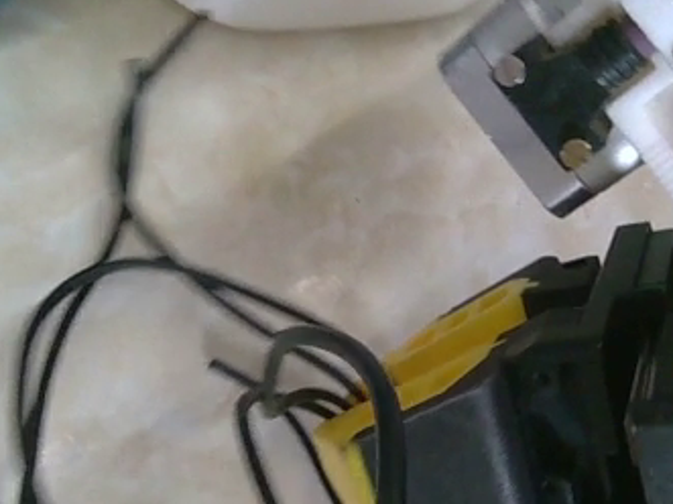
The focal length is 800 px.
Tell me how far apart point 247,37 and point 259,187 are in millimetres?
51

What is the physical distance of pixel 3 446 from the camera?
0.198 m

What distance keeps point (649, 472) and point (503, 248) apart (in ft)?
0.535

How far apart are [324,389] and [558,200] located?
0.113 metres

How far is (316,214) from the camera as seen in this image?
0.834ft

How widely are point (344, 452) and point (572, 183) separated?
0.077m

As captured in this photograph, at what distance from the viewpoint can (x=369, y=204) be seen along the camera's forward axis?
26.4 centimetres

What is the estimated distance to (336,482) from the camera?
0.193m

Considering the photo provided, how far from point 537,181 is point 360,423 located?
70 mm

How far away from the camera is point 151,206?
23.1 cm

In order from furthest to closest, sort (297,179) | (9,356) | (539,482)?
(297,179)
(9,356)
(539,482)

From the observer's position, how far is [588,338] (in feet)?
0.476

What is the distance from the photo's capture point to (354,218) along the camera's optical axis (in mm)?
260

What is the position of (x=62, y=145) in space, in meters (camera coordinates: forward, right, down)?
(0.224, -0.075, -0.029)

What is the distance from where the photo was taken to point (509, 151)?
0.480 ft

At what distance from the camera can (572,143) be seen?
0.141 meters

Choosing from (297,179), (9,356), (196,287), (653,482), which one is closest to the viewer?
(653,482)

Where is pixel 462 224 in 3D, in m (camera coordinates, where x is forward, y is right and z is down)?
(0.279, 0.044, -0.009)

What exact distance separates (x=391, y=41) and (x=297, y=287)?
0.328 feet

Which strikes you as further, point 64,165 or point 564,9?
point 64,165

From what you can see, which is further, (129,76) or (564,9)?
(129,76)

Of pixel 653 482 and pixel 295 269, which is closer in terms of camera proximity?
pixel 653 482

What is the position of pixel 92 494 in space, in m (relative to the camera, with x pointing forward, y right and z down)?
(0.204, -0.062, 0.062)
